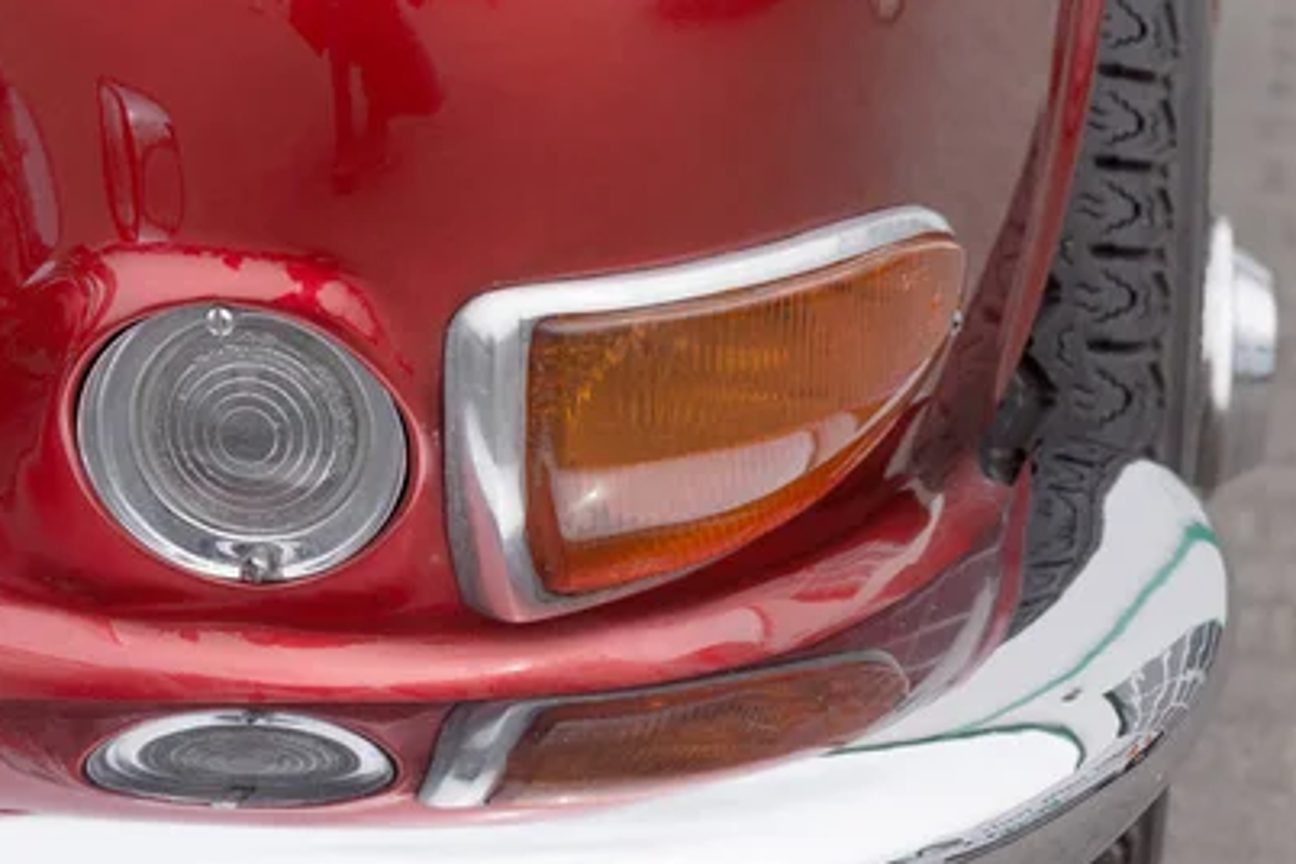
The distance between the camera and the amber turn signal light at (720,411) comes out to 1053 millimetres.
